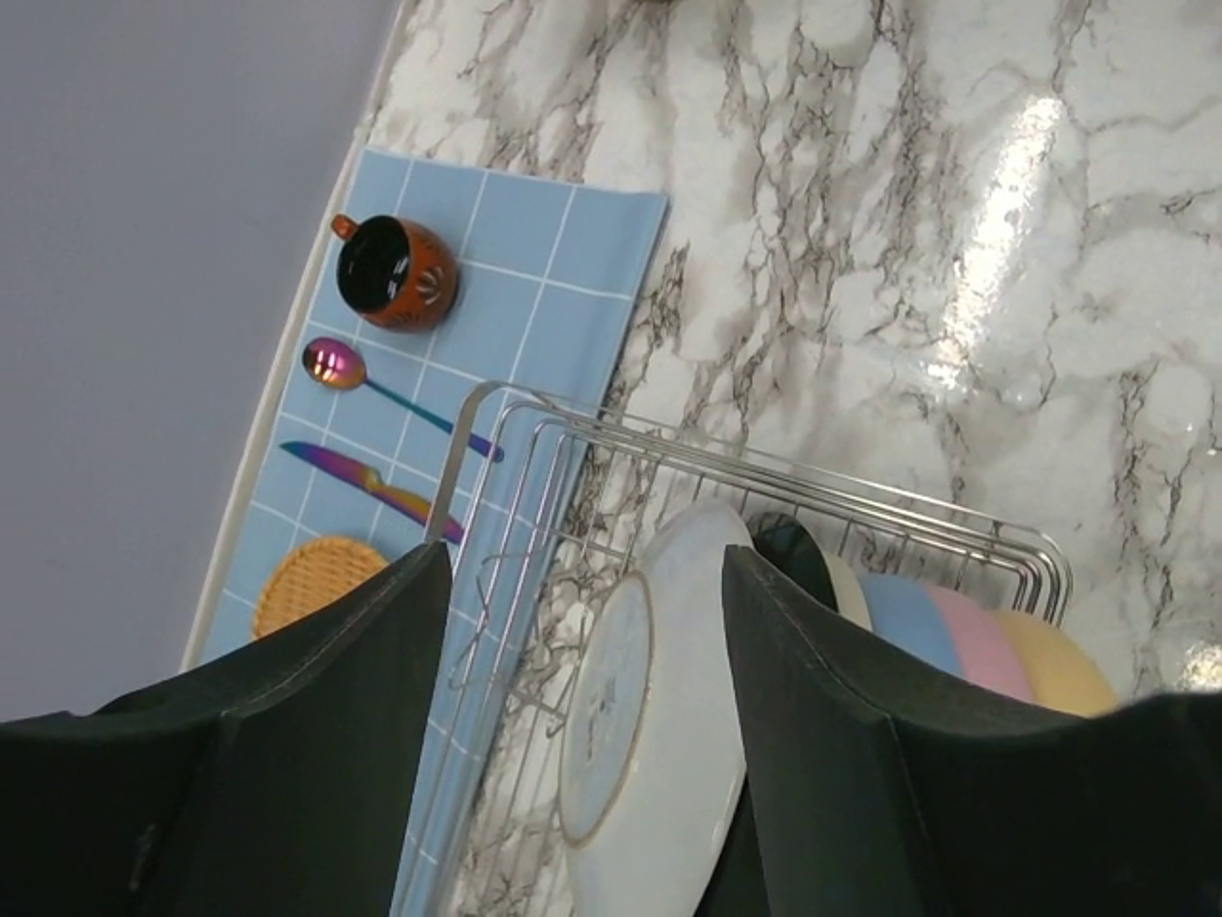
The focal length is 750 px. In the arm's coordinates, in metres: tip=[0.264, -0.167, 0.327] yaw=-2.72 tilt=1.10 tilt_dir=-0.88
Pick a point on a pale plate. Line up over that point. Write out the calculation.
Pale plate: pixel (652, 755)
Where the gripper would land: (862, 580)
Offset right in the image ≈ -0.053 m
Offset up in the image ≈ -0.068 m
Image right, in the arm's axes = (cos(yaw), sin(yaw)) = (cos(-2.72), sin(-2.72)) = (-0.912, -0.409)
Image up, in the arm's axes = (-sin(yaw), cos(yaw)) = (0.409, -0.912)
Move = offset right × image right + offset up × image up = -0.053 × (-0.912, -0.409) + (-0.068) × (0.409, -0.912) = (0.021, 0.084) m
Target = tip + move = (0.264, -0.167) + (0.021, 0.084) = (0.285, -0.083) m
Distance to move = √(0.021² + 0.084²) = 0.087 m
Already lined up (within 0.02 m)? 0.087 ≥ 0.02, so no
